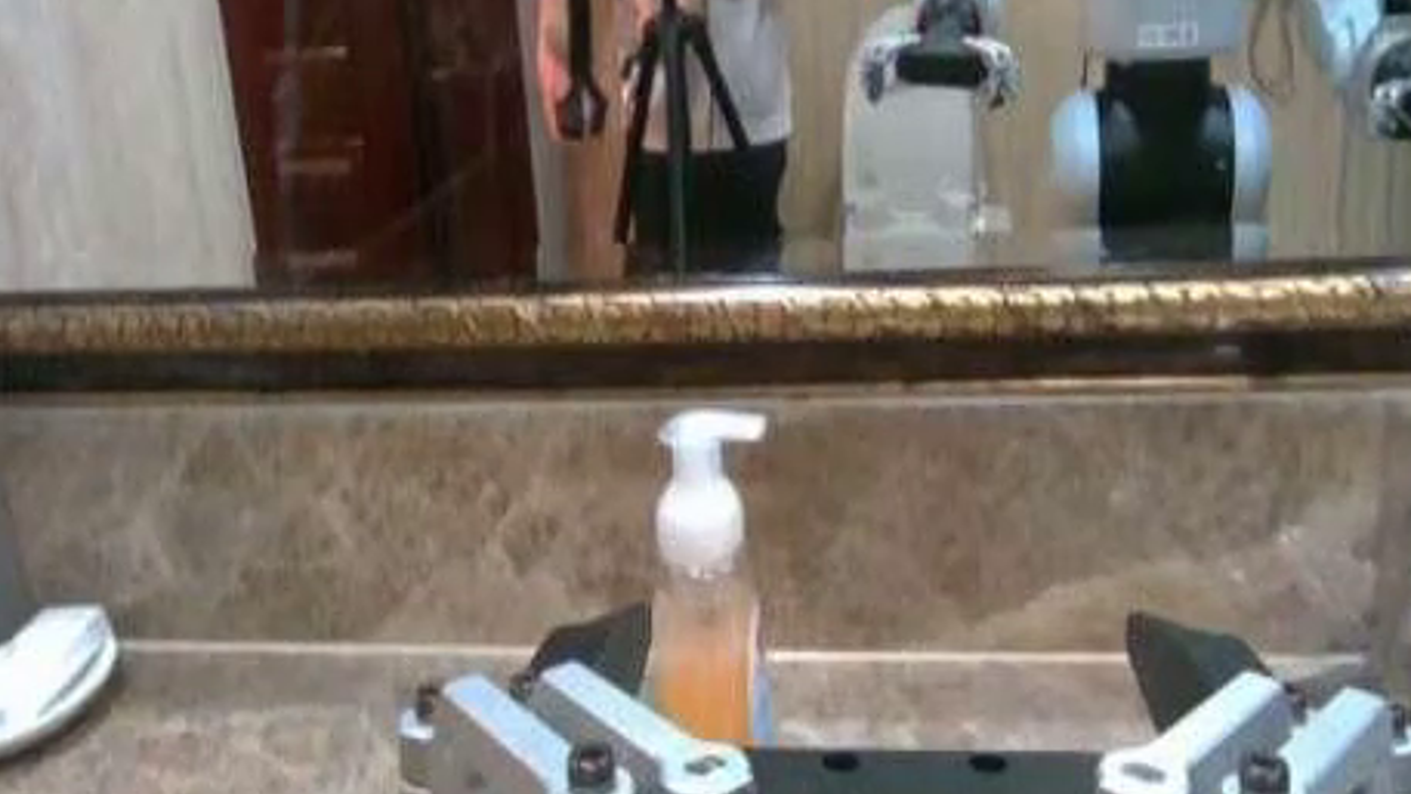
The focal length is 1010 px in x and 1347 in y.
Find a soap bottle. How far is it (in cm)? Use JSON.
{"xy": [699, 647], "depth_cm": 46.8}
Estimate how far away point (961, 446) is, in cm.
56.3
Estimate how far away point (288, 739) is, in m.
0.551
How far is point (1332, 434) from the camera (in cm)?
54.2
